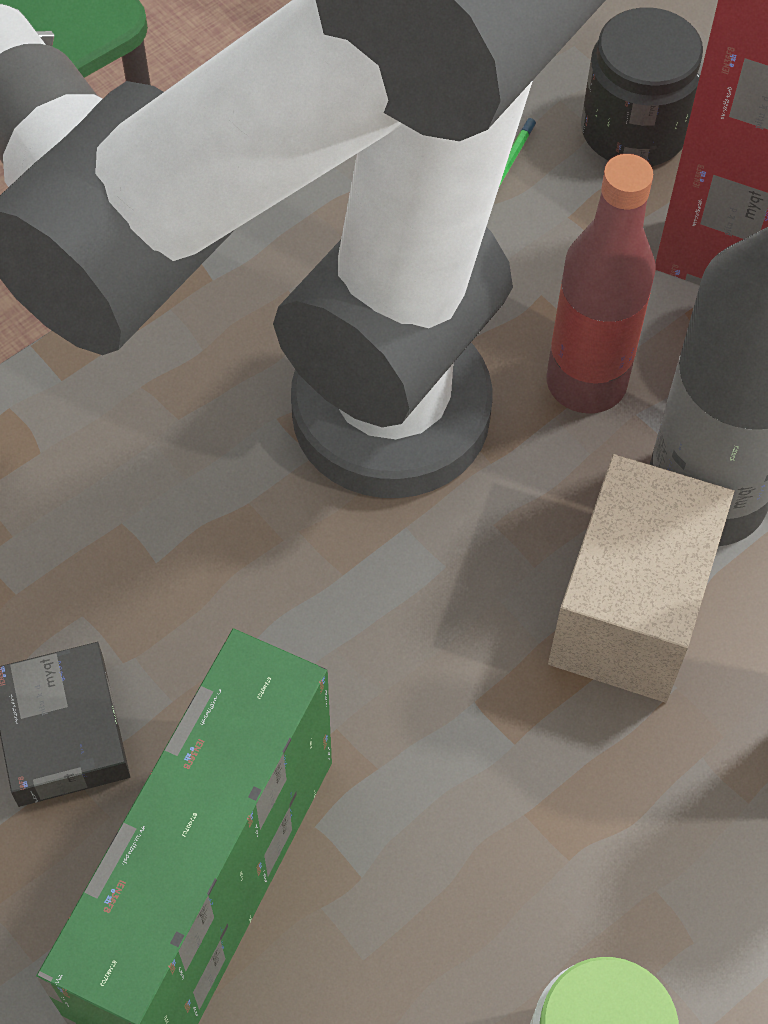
From where the camera stands, is the box at (59, 725) or the jar at (642, 85) closer?

Looking at the box at (59, 725) and the jar at (642, 85), the camera sits closer to the box.

From the camera, how far is the bottle at (604, 294)? No need to be exact.

The distance from the camera to the bottle at (604, 294) is 1.14 m.

distance from camera to the point at (54, 743)? No need to be exact.

Looking through the camera, the point at (54, 743) is about 1.11 m away.

